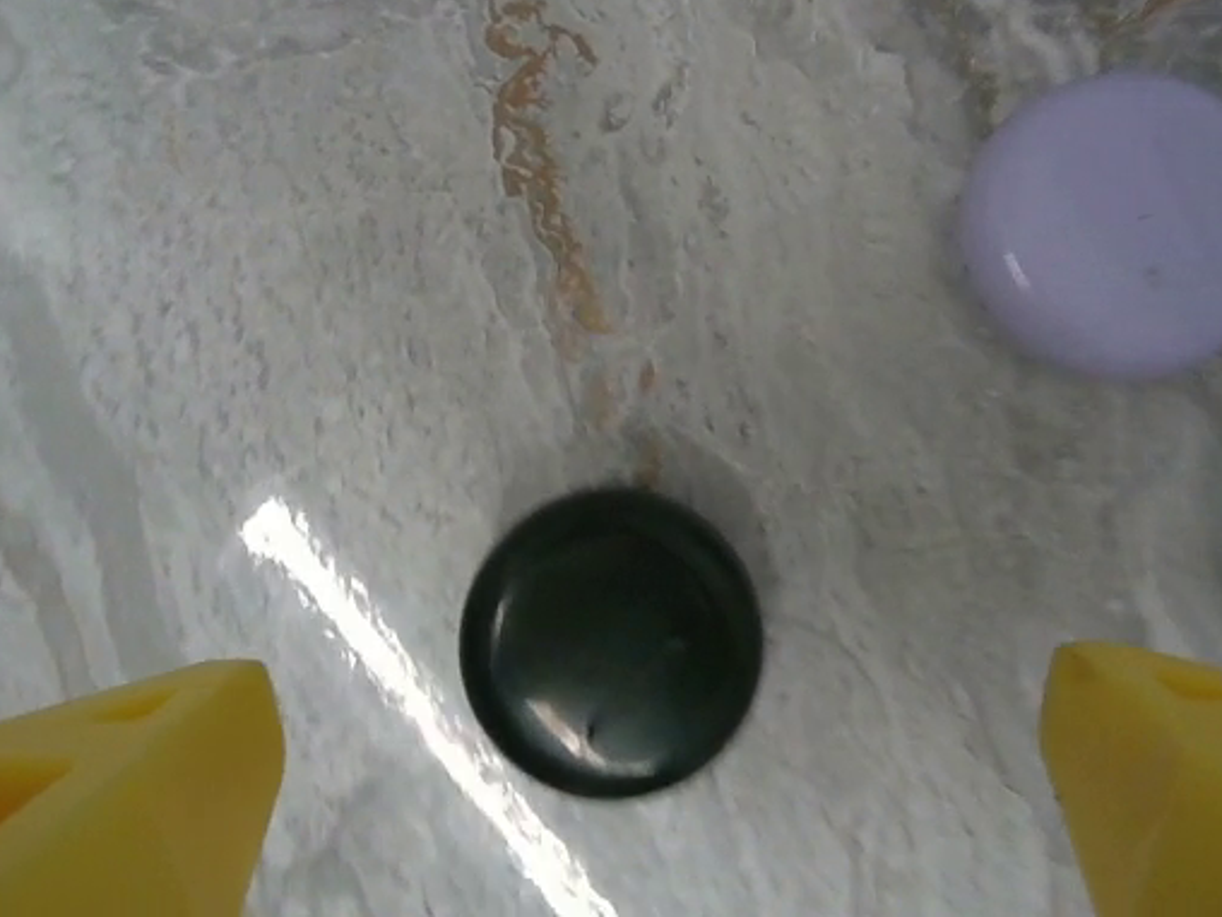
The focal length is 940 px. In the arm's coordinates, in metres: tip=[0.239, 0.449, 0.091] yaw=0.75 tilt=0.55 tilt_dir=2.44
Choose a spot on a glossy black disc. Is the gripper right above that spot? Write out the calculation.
Glossy black disc: pixel (612, 643)
Where the gripper would land: (684, 604)
Offset right in the image ≈ -0.011 m
Offset up in the image ≈ -0.006 m
Image right, in the arm's axes = (cos(yaw), sin(yaw)) = (cos(0.75), sin(0.75)) = (0.732, 0.682)
Image up, in the arm's axes = (-sin(yaw), cos(yaw)) = (-0.682, 0.732)
Move = offset right × image right + offset up × image up = -0.011 × (0.732, 0.682) + (-0.006) × (-0.682, 0.732) = (-0.004, -0.012) m
New position = tip + move = (0.239, 0.449) + (-0.004, -0.012) = (0.235, 0.437) m
Distance to move = √((-0.004)² + (-0.012)²) = 0.013 m
Lined up (within 0.02 m)? 0.013 < 0.02, so yes
